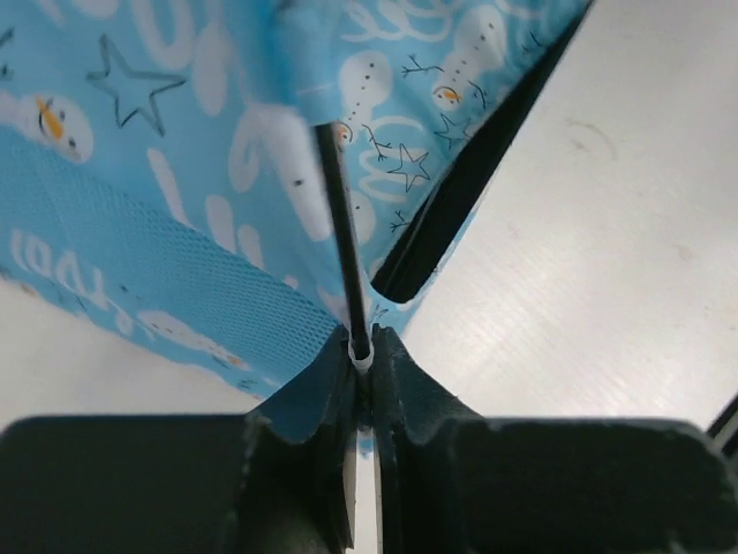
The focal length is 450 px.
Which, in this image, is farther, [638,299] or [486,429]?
[638,299]

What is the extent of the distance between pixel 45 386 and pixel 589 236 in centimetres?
38.0

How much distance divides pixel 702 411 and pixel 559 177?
21.8 cm

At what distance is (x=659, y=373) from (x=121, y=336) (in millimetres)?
385

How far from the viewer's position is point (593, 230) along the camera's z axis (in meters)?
0.328

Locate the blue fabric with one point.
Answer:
[163, 151]

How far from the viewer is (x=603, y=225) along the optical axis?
32.9 cm

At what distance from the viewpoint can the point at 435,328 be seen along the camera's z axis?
1.035ft

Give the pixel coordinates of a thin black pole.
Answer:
(337, 221)

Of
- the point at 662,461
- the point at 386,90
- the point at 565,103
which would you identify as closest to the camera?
the point at 662,461

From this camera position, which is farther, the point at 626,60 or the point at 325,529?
the point at 626,60

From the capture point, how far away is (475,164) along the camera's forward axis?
0.297 meters

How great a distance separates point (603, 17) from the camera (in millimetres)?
318

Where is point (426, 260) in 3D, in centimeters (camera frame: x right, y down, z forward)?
(3.4, -1.5, 28.8)

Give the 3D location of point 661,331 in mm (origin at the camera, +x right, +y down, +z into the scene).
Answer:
(220, 36, 341)

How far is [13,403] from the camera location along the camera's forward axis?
279 millimetres

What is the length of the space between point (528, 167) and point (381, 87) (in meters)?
0.118

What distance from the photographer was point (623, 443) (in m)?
0.033

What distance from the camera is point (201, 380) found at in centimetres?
29.4
